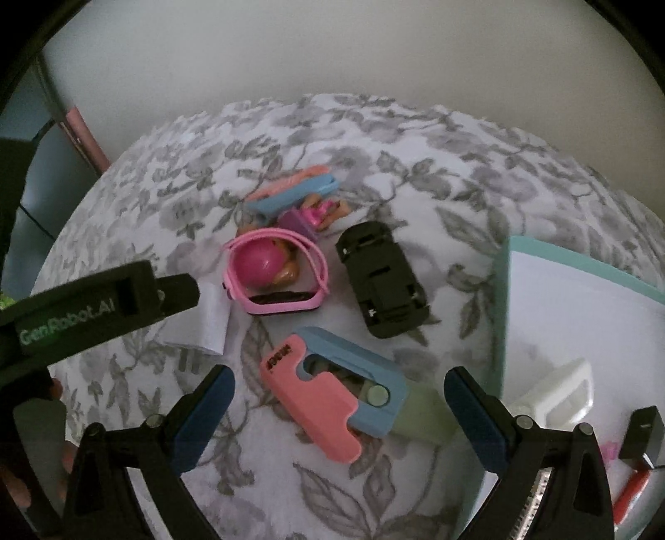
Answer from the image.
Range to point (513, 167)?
Approximately 20 cm
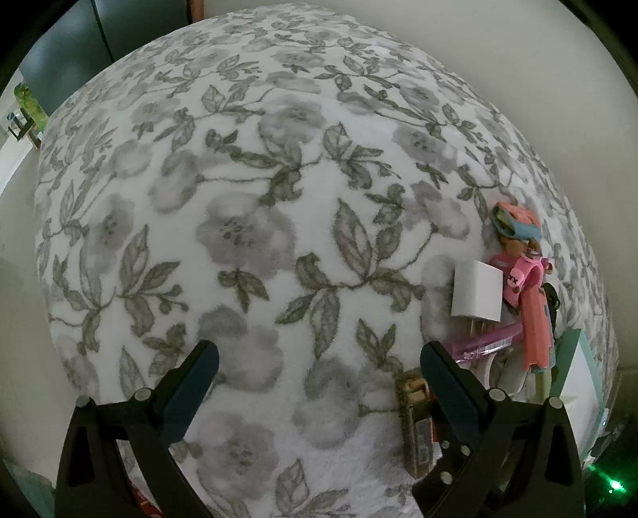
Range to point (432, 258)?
Approximately 18 cm
